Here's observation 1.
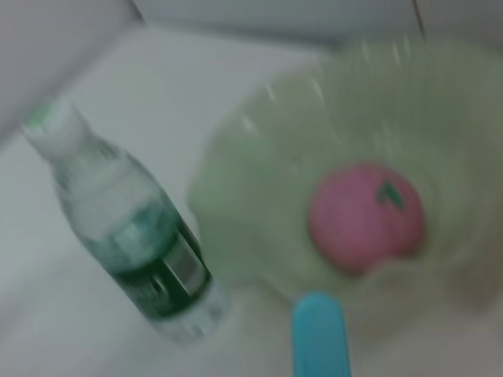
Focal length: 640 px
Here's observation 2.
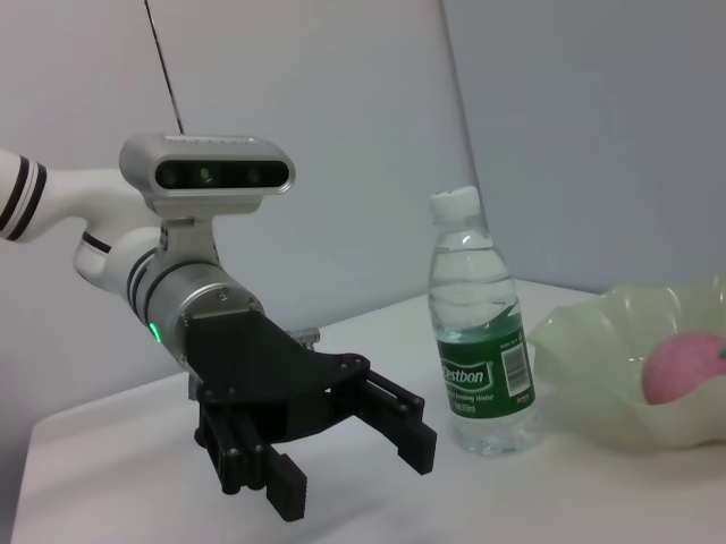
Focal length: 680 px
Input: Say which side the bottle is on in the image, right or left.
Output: right
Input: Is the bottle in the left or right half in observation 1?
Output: left
